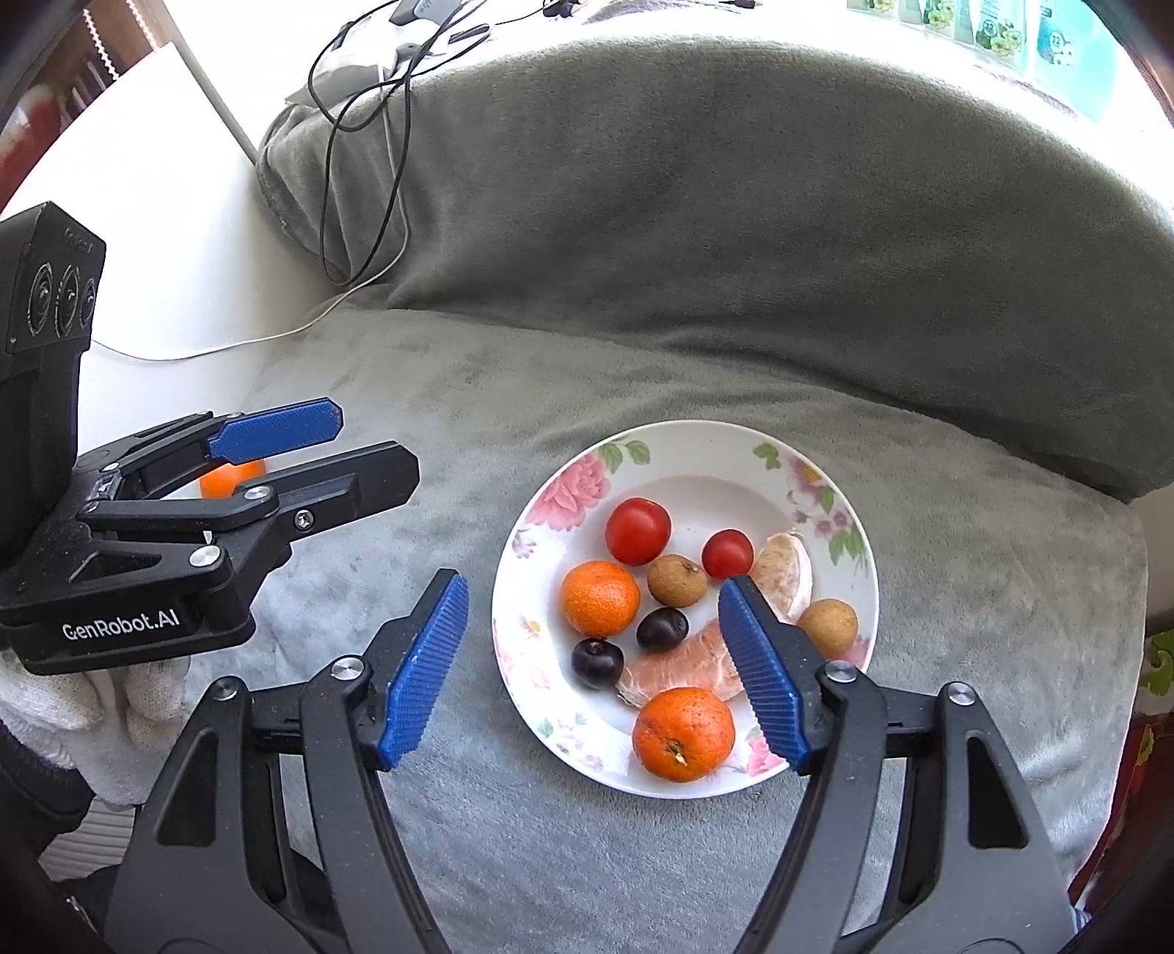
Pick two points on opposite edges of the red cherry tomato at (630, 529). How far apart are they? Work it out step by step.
Real span ≈ 3.1 cm
Edges: (607, 522), (667, 542)
Span in the image = √((667 − 607)² + (542 − 522)²) = 63 px
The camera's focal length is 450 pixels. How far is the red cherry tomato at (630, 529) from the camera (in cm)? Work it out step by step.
Depth = focal length × real span ÷ span in the image = 450 × 3.1 ÷ 63 = 22.1 cm
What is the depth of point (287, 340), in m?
0.405
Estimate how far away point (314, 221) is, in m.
0.335
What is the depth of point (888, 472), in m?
0.215
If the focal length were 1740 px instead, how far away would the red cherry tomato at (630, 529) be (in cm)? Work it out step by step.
Depth = focal length × real span ÷ span in the image = 1740 × 3.1 ÷ 63 = 85.6 cm
